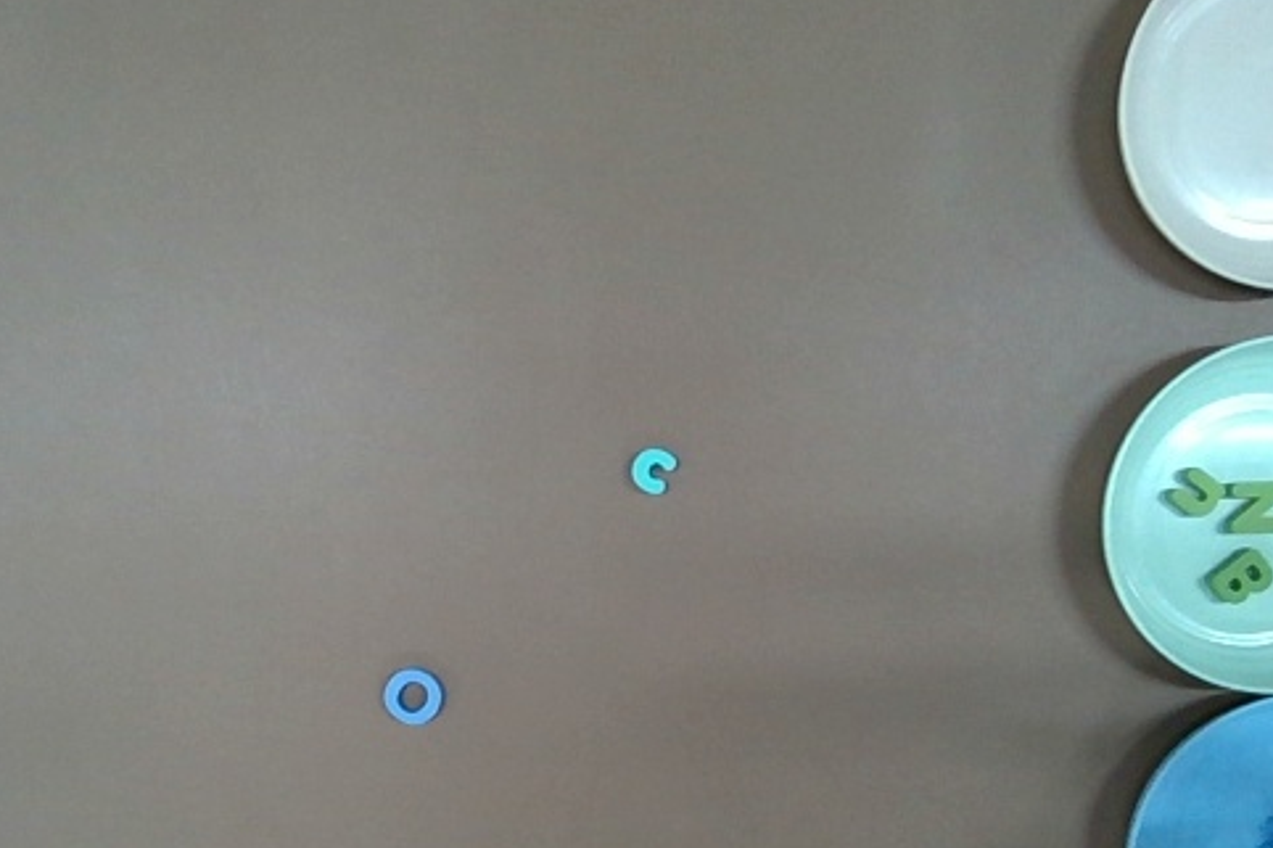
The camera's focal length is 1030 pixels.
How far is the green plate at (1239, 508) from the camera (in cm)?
57.8
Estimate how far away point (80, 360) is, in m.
0.585
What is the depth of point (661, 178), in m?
0.572
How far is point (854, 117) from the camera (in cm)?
56.8
